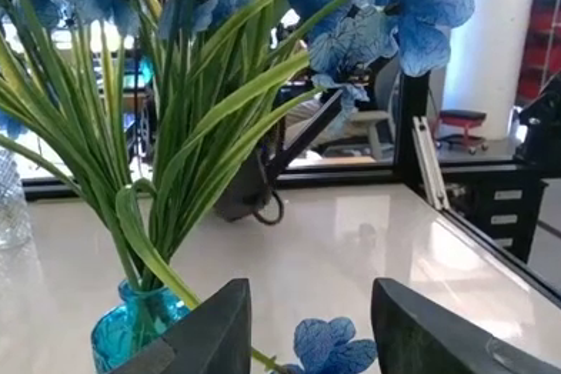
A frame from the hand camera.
Question: To move the blue vase at <139, 321> toward the frame edge it is already nearest, should the wrist yaw left or right?
A) right
B) left
Answer: A) right

Question: If x were measured leftward from the right edge, which of the blue vase at <139, 321> and the image centre would have the higher x, the centre or the object?
A) the centre
B) the object
Answer: B) the object

